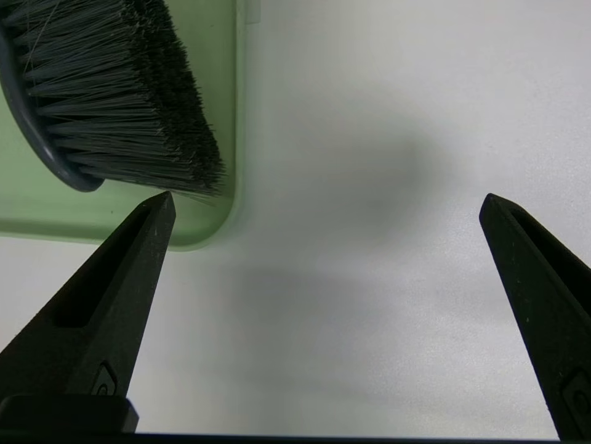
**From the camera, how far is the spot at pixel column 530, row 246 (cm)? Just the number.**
9.9

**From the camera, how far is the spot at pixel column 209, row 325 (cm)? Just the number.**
21.9

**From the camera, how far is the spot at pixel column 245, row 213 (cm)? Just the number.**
20.7

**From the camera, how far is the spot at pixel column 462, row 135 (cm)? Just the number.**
18.4

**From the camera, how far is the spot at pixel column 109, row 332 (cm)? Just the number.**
8.0

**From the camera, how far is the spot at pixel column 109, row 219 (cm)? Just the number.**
22.1

